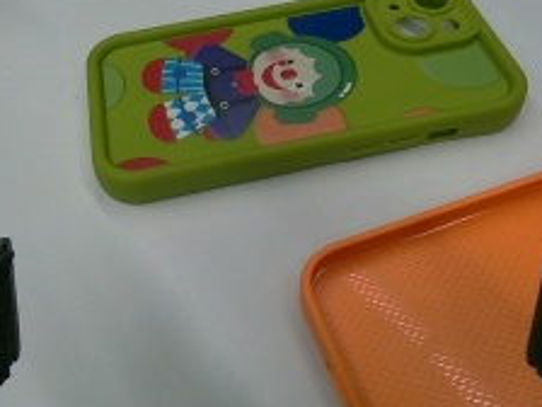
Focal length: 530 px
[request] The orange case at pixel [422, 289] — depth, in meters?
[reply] 0.152 meters
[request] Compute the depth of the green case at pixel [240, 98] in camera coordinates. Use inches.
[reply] 7.3 inches
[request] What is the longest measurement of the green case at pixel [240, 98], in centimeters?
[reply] 14.8 centimeters
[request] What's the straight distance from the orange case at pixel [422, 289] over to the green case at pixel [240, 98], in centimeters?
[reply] 8.8 centimeters
